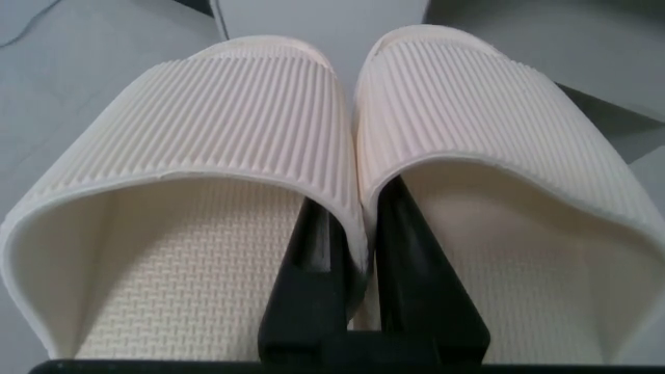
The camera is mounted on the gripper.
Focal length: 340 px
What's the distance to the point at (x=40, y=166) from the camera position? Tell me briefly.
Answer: About 71.2cm.
